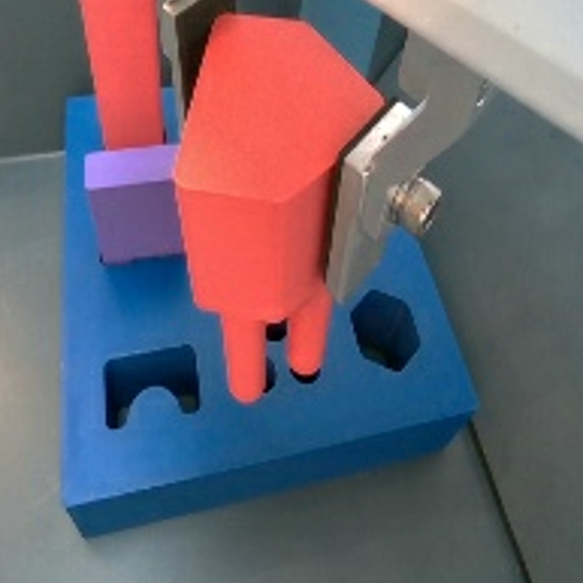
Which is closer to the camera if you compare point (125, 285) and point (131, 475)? Point (131, 475).
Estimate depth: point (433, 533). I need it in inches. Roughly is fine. 12 inches.
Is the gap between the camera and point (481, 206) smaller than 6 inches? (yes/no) No.
